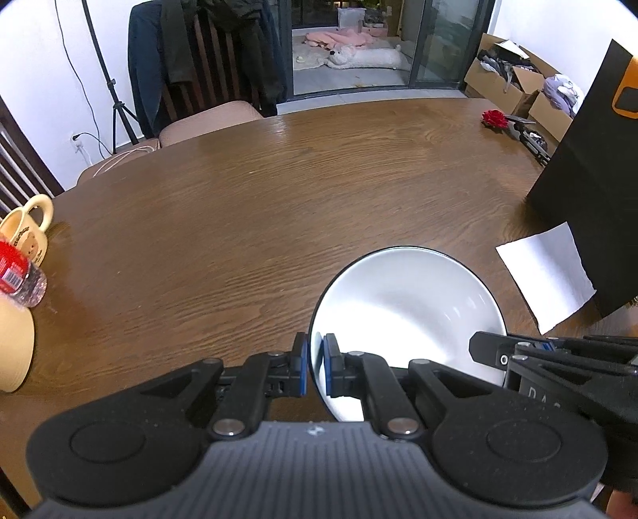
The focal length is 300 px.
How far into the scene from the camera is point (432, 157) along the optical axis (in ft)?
1.462

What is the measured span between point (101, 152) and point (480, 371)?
1730 mm

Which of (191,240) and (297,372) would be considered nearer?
(297,372)

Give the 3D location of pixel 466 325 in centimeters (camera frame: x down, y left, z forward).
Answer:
(3.6, -9.3, 16.7)

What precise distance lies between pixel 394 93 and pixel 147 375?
2.410 m

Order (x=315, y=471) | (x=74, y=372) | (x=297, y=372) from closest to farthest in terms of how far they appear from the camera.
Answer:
(x=315, y=471) < (x=297, y=372) < (x=74, y=372)

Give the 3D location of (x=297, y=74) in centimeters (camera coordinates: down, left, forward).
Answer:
(-160.9, 16.5, 212.8)

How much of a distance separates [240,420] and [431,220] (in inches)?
14.62

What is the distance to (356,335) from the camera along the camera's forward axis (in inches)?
6.72

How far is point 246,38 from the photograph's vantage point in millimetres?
787

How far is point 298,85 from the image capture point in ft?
6.599

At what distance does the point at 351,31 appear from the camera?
2.507 metres

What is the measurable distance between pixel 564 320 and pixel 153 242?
57.0 cm

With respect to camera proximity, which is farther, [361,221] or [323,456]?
[361,221]

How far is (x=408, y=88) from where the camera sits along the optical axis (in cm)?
205.5

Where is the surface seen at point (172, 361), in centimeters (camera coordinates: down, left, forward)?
(10.0, 15.3, 27.8)

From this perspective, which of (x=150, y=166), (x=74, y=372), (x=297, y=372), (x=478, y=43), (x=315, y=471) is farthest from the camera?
(x=478, y=43)

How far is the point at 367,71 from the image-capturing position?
7.206ft

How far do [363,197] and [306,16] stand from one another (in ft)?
11.697

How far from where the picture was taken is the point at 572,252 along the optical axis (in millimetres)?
341

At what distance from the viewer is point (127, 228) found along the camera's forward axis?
1.195 feet

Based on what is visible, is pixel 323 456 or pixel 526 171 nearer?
pixel 323 456

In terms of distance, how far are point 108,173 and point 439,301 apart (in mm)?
560
